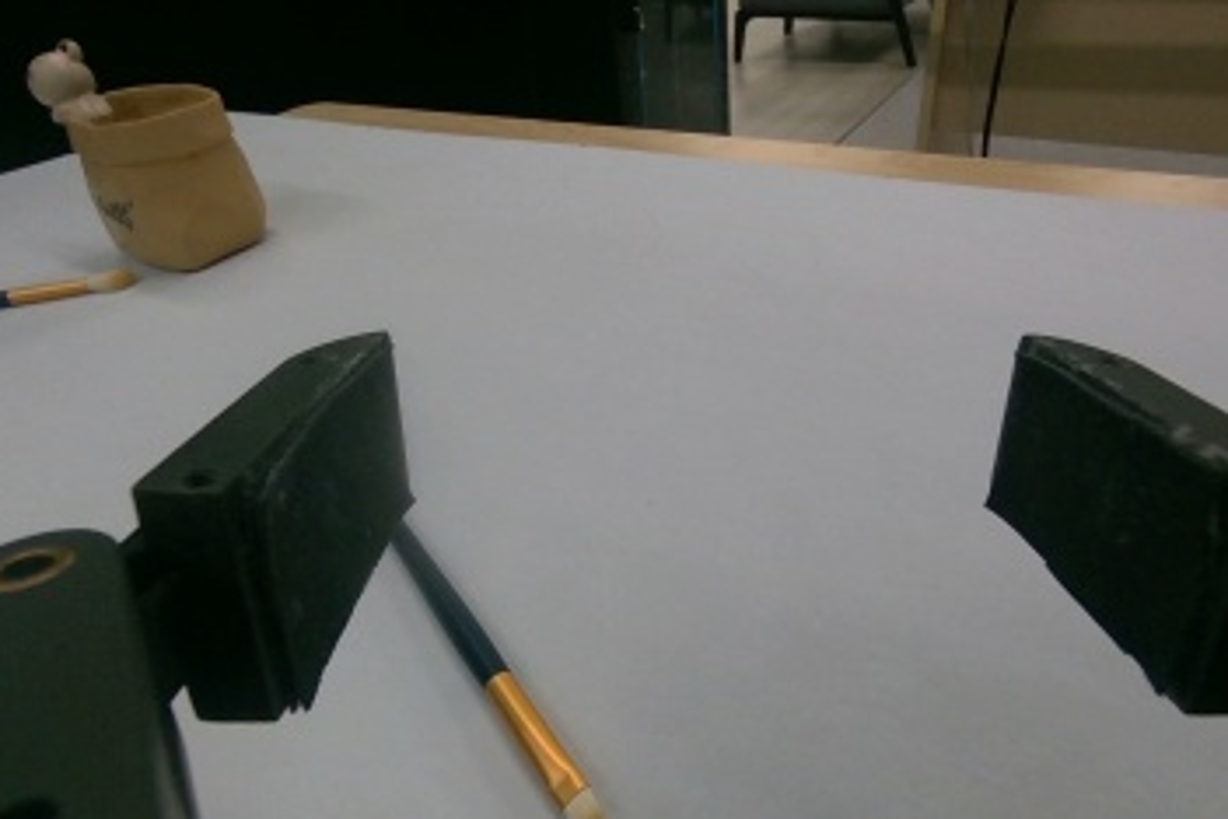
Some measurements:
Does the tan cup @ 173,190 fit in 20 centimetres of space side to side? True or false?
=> true
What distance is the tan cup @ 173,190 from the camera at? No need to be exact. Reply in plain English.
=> Relative to the camera, the tan cup @ 173,190 sits at a depth of 37 centimetres.
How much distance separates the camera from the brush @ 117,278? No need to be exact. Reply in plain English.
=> From the look of it, the brush @ 117,278 is 38 centimetres from the camera.
